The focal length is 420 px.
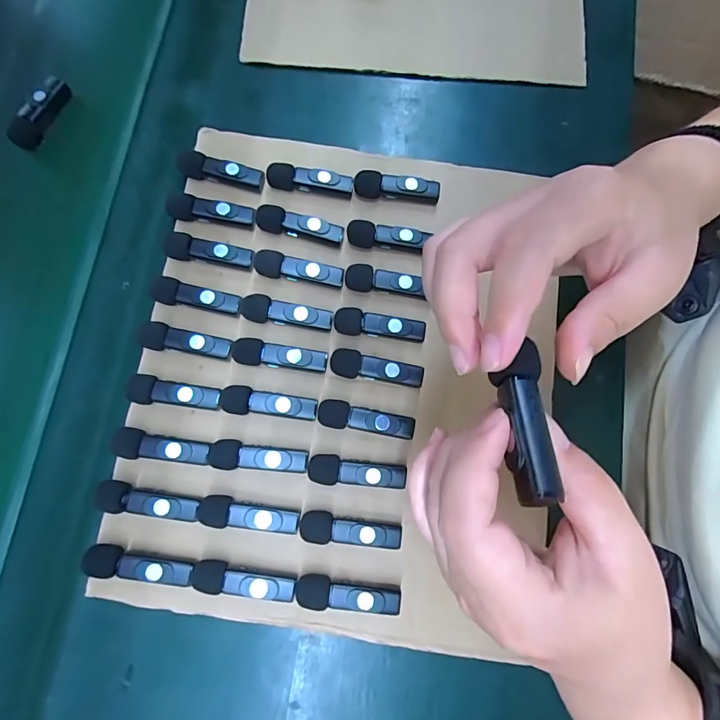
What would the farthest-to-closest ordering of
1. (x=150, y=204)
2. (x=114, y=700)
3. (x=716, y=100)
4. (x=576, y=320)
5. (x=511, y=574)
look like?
(x=716, y=100) > (x=150, y=204) > (x=114, y=700) > (x=576, y=320) > (x=511, y=574)

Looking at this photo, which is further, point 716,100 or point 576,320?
point 716,100

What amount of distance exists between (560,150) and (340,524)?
1.102 feet

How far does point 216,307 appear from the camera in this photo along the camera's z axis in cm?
29.8

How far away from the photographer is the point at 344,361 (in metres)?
0.29

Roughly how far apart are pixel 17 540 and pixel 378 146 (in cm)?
37.8

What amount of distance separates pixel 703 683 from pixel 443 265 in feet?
0.75

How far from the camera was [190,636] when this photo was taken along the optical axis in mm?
271

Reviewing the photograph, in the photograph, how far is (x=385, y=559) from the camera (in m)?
0.28

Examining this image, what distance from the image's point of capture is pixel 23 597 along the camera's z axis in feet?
0.86

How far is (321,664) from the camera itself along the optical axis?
0.27 metres

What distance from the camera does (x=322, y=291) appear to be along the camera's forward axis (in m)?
0.32

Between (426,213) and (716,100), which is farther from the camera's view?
(716,100)

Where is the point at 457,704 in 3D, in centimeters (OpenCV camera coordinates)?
(6.1, 21.6, 26.4)

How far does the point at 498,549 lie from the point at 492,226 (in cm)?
11.7

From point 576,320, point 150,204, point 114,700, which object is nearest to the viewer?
point 576,320

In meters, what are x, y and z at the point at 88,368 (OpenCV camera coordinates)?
(-0.198, 0.006, 0.306)

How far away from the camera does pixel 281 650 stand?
270 millimetres

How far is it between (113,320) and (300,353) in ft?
0.48

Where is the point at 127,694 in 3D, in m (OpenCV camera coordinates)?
(-0.146, 0.210, 0.264)

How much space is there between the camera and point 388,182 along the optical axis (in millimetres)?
320

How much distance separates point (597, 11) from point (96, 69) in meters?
0.43

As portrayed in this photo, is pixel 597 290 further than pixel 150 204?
No
